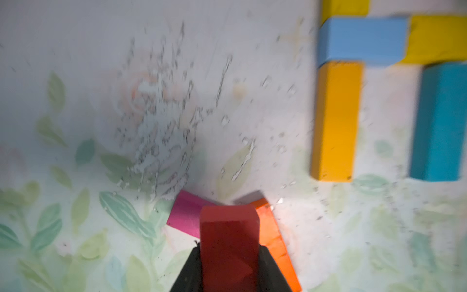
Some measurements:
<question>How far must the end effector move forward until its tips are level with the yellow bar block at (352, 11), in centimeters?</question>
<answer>Approximately 9.1 centimeters.</answer>
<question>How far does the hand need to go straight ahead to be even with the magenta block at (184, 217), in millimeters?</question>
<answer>Approximately 49 millimeters.</answer>
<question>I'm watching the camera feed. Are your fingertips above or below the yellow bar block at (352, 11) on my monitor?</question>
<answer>Below.</answer>
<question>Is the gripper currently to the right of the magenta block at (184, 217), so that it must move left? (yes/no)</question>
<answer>Yes.</answer>
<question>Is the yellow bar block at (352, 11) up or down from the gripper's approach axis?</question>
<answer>Up.</answer>
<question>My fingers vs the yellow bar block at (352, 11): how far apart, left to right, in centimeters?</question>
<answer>Right 9.2 centimeters.</answer>
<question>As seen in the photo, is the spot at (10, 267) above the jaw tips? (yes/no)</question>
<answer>No.</answer>
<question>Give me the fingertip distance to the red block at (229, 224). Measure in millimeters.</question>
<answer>Approximately 31 millimeters.</answer>
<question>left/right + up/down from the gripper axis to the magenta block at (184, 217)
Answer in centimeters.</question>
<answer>Left 4.2 centimeters, down 2.9 centimeters.</answer>
